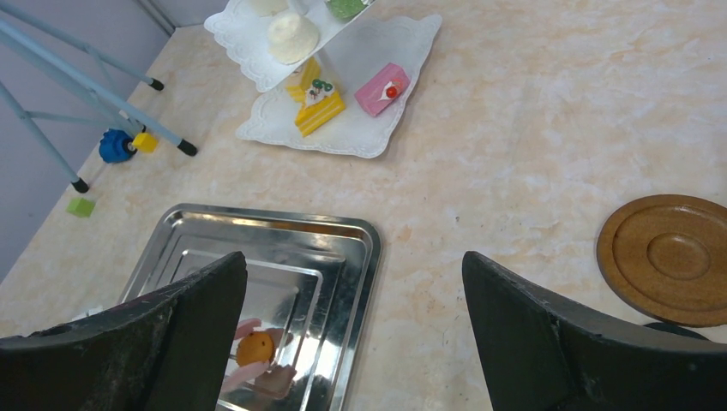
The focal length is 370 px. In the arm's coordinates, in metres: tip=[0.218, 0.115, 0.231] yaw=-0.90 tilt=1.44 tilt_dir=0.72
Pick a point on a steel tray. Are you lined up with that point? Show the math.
Steel tray: at (311, 253)
Going straight down, the gripper lands at: (446, 357)
Gap right in the image ~ -0.139 m
Gap up in the image ~ 0.123 m
Image right, in the arm's axes = (cos(yaw), sin(yaw)) = (cos(-0.90), sin(-0.90)) = (0.622, -0.783)
Image up, in the arm's axes = (-sin(yaw), cos(yaw)) = (0.783, 0.622)
Move = gap right * image right + gap up * image up = -0.139 * (0.622, -0.783) + 0.123 * (0.783, 0.622) = (0.010, 0.185) m
Target = tip + move = (0.218, 0.115) + (0.010, 0.185) = (0.228, 0.300) m
Length of the move = sqrt(0.010**2 + 0.185**2) = 0.185 m
Lined up (within 0.02 m)? 0.185 >= 0.02, so no
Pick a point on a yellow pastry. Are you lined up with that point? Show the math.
Yellow pastry: at (324, 106)
Going straight down, the gripper lands at: (446, 357)
Gap right in the image ~ -0.117 m
Gap up in the image ~ 0.320 m
Image right, in the arm's axes = (cos(yaw), sin(yaw)) = (cos(-0.90), sin(-0.90)) = (0.622, -0.783)
Image up, in the arm's axes = (-sin(yaw), cos(yaw)) = (0.783, 0.622)
Move = gap right * image right + gap up * image up = -0.117 * (0.622, -0.783) + 0.320 * (0.783, 0.622) = (0.178, 0.291) m
Target = tip + move = (0.218, 0.115) + (0.178, 0.291) = (0.396, 0.406) m
Length of the move = sqrt(0.178**2 + 0.291**2) = 0.341 m
Lined up (within 0.02 m)? 0.341 >= 0.02, so no
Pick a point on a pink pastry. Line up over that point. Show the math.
Pink pastry: at (385, 87)
Going straight down, the gripper lands at: (446, 357)
Gap right in the image ~ -0.030 m
Gap up in the image ~ 0.313 m
Image right, in the arm's axes = (cos(yaw), sin(yaw)) = (cos(-0.90), sin(-0.90)) = (0.622, -0.783)
Image up, in the arm's axes = (-sin(yaw), cos(yaw)) = (0.783, 0.622)
Move = gap right * image right + gap up * image up = -0.030 * (0.622, -0.783) + 0.313 * (0.783, 0.622) = (0.226, 0.218) m
Target = tip + move = (0.218, 0.115) + (0.226, 0.218) = (0.444, 0.333) m
Length of the move = sqrt(0.226**2 + 0.218**2) = 0.314 m
Lined up before moving (within 0.02 m)? 0.314 >= 0.02, so no
